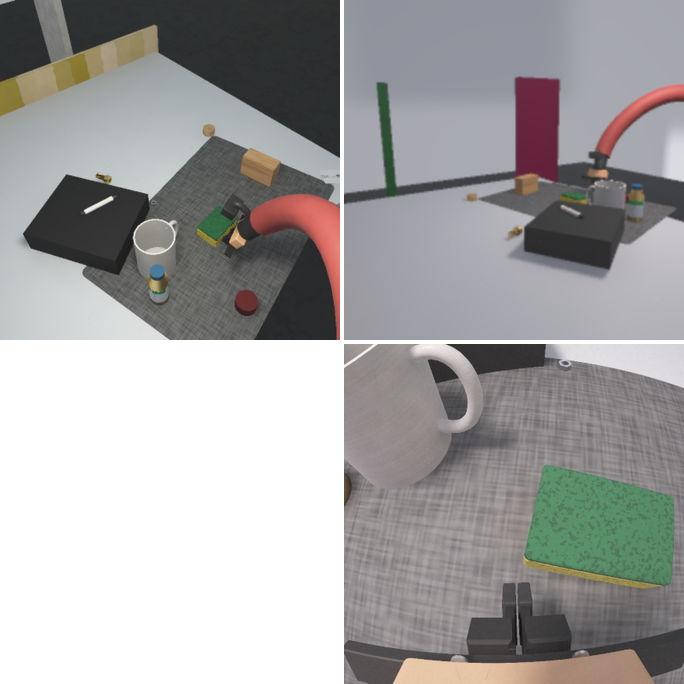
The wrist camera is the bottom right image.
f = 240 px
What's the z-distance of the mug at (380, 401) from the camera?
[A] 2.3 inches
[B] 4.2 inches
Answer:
B
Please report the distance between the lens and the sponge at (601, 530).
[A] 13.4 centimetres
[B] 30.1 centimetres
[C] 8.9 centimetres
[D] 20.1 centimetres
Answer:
A
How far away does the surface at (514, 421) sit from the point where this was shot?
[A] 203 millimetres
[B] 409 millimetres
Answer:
A
